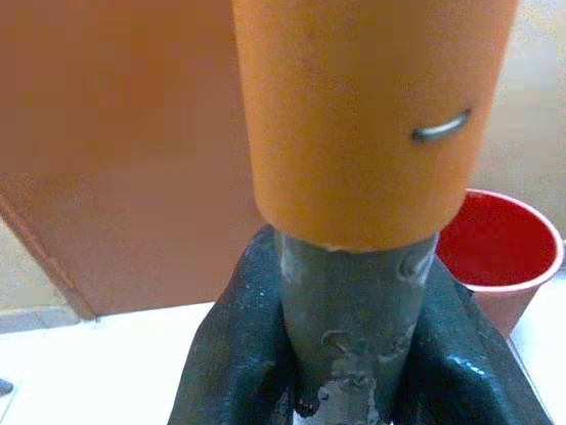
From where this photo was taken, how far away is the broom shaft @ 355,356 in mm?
59 millimetres.
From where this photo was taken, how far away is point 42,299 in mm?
974 millimetres.
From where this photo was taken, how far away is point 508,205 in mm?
791 millimetres.
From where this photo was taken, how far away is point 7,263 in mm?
900 millimetres.
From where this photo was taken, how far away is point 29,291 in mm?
955 millimetres.
